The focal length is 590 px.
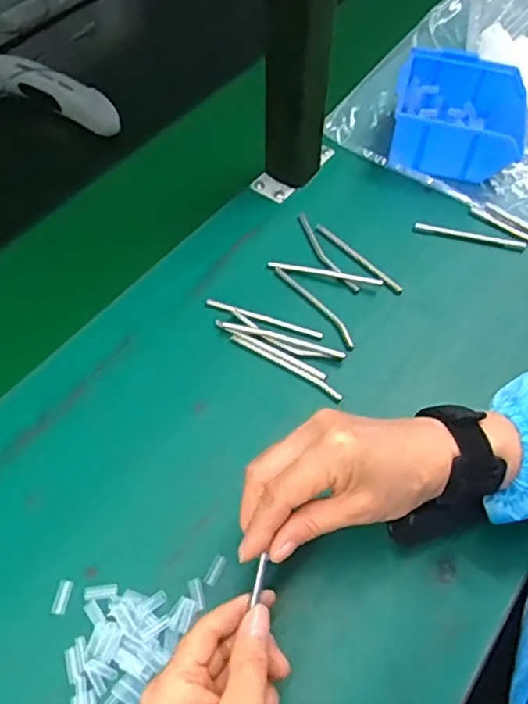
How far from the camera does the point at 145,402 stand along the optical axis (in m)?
0.476

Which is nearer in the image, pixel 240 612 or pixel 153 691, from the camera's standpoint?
pixel 153 691

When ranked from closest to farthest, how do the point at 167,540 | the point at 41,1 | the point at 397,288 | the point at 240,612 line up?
the point at 240,612
the point at 167,540
the point at 397,288
the point at 41,1

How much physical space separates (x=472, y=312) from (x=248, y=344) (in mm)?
206

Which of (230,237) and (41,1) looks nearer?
(230,237)

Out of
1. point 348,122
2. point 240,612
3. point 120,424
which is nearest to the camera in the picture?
point 240,612

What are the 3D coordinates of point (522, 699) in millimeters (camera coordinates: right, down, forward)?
(211, 285, 468)

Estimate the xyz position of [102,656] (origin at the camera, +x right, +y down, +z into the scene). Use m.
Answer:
(-0.100, 0.189, 0.365)

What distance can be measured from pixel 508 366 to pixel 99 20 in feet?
2.065

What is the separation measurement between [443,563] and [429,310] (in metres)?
0.224

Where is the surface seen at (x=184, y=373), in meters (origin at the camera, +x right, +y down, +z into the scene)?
(-0.065, 0.018, 0.490)

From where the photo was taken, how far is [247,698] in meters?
0.291

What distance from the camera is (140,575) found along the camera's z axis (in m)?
0.397

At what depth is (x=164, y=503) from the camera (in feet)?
1.417

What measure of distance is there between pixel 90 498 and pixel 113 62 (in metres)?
0.564

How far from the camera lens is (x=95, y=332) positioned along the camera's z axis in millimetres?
509

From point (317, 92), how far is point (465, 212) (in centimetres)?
19.1

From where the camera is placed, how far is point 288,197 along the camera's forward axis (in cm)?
59.7

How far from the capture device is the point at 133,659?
14.29 inches

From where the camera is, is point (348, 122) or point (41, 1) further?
point (41, 1)

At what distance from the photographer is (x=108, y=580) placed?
1.300 ft

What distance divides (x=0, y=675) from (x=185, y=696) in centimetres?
15.1

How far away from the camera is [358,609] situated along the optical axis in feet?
1.281
